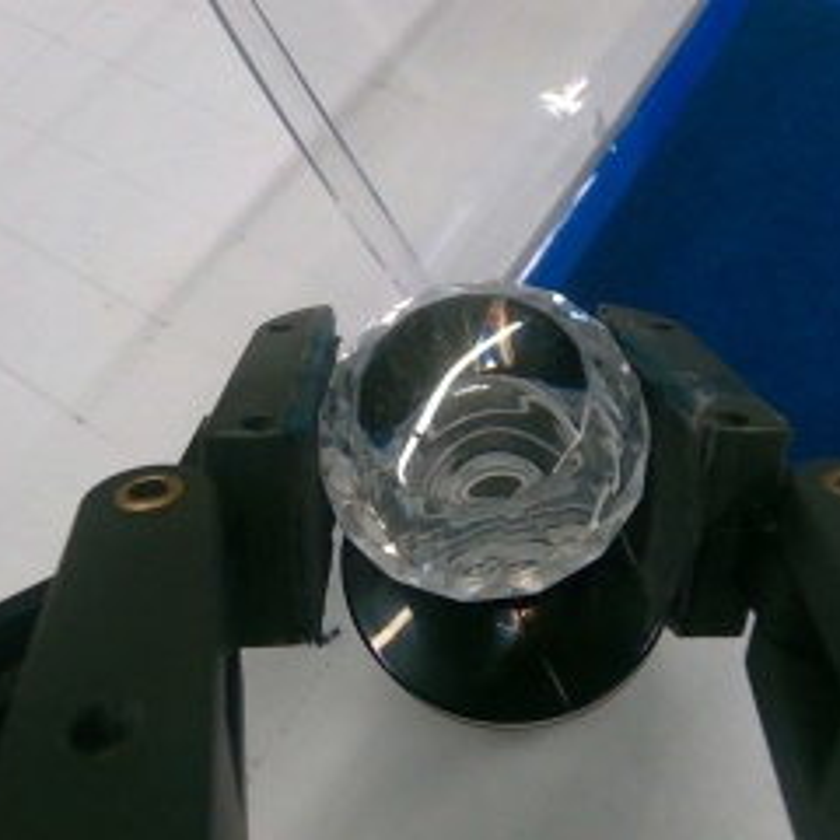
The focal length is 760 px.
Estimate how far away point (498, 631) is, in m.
0.136
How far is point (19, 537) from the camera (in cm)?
16.6
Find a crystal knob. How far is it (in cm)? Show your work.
Position in the image: (481, 421)
Edges: (472, 289), (496, 596)
Apparent size = sqrt((496 - 472)^2 + (596 - 289)^2) = 308 px
Actual size ≈ 4.1 cm
Distance from the camera = focal length * actual size / apparent size = 760 * 4.1 / 308 = 10.1 cm
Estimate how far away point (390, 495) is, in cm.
9.4
